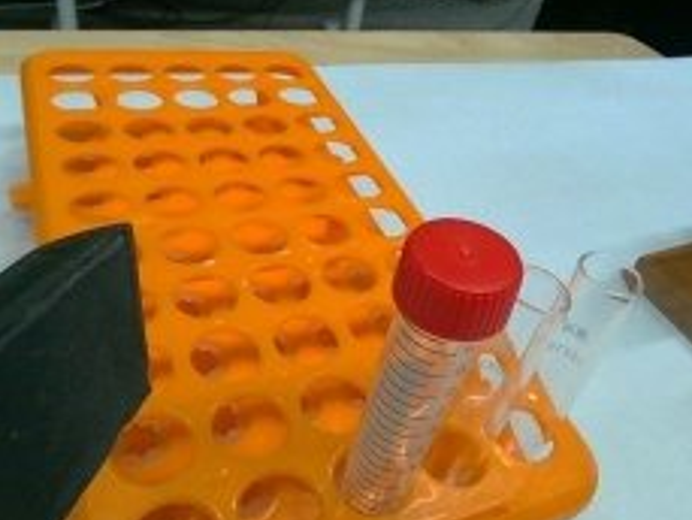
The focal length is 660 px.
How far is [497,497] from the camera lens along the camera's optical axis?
0.519ft

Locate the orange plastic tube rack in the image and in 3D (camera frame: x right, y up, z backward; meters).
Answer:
[210, 258], at (-0.041, 0.001, -0.206)

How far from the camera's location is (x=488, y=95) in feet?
1.442

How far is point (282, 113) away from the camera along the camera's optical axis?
277 mm

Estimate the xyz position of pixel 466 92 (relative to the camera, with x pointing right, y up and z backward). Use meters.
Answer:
(0.082, 0.114, -0.436)

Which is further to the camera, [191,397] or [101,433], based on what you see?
[191,397]

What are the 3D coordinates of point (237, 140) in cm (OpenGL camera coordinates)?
(-4.1, 4.6, -25.5)

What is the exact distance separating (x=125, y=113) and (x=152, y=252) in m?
0.080

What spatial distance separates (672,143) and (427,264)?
1.322 ft

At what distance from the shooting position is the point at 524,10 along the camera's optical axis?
251.9 cm

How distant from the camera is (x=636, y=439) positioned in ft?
0.785

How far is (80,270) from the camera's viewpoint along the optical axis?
2.98 inches

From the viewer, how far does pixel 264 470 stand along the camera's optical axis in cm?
15.4

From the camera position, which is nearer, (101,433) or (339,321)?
(101,433)

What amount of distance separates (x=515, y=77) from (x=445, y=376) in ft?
1.321

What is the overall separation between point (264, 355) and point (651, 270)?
205 millimetres

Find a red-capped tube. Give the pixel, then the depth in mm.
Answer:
(430,364), 114 mm

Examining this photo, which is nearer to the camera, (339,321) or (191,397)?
(191,397)

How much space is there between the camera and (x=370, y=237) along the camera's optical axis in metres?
0.225
